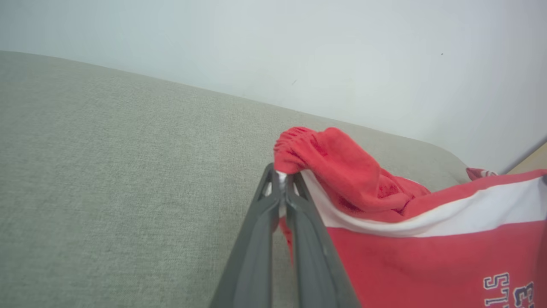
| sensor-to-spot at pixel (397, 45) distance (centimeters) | 54.3 |
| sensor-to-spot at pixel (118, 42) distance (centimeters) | 44.1 |
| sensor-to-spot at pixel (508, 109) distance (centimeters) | 75.1 |
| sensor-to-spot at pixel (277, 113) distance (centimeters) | 37.4 |
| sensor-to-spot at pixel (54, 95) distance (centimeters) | 22.5 |
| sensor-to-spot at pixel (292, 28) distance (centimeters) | 48.2 |
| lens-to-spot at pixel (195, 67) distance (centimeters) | 50.3 |
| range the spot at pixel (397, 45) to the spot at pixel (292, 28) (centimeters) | 29.1 |
